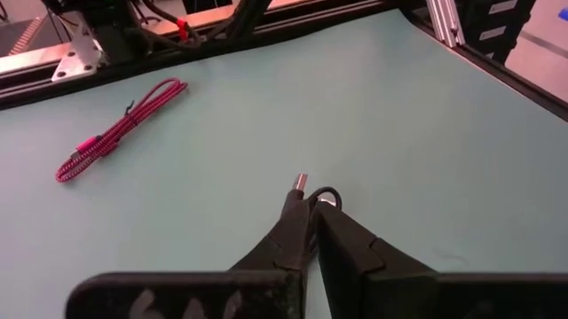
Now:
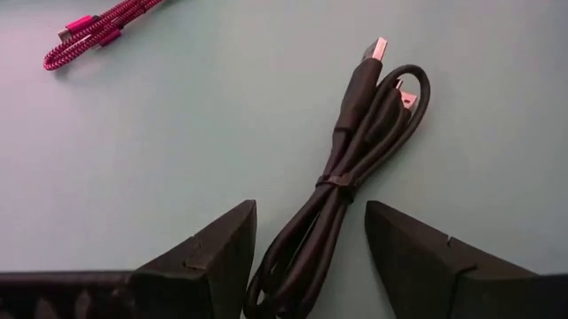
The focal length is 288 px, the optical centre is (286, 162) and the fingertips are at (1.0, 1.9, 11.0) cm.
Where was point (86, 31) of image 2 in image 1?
[91, 150]
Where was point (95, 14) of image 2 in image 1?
[98, 134]
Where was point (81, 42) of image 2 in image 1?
[87, 159]
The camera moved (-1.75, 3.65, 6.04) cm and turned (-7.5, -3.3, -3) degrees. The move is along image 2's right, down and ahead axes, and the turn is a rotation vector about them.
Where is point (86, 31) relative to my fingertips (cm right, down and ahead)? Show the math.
Same point in image 1: (91, 150)
Lens distortion: small
Without the rotation = (91, 150) rotated by (7.5, 3.3, 3) degrees = (113, 103)
Disparity in y = 103 - 31 = 72 px
Pixels from centre = 103 - 162 = -59 px
Depth = (focal length * move down - pixels from centre * move ahead) / disparity = (288 * 3.65 - (-59) * 6.04) / 72 = (1051.2 - (-356.36)) / 72 = 1407.56 / 72 = 19.5 cm
Right of the camera: about -13.7 cm
Down from the camera: about -9.0 cm
Offset = (right, down, depth) - fingertips = (-13.7, -9.0, 19.5) - (1.0, 1.9, 11.0) = (-14.7, -10.9, 8.5) cm
Between the fingers? no
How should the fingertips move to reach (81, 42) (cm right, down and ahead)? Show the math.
Same point in image 1: (87, 159)
Lens distortion: small
Without the rotation = (87, 159) rotated by (7.5, 3.3, 3) degrees = (110, 112)
Disparity in y = 112 - 42 = 70 px
Pixels from centre = 112 - 162 = -50 px
Depth = (focal length * move down - pixels from centre * move ahead) / disparity = (288 * 3.65 - (-50) * 6.04) / 70 = (1051.2 - (-302)) / 70 = 1353.2 / 70 = 19.3 cm
Right of the camera: about -13.9 cm
Down from the camera: about -8.2 cm
Offset = (right, down, depth) - fingertips = (-13.9, -8.2, 19.3) - (1.0, 1.9, 11.0) = (-14.9, -10.1, 8.3) cm
Between the fingers? no
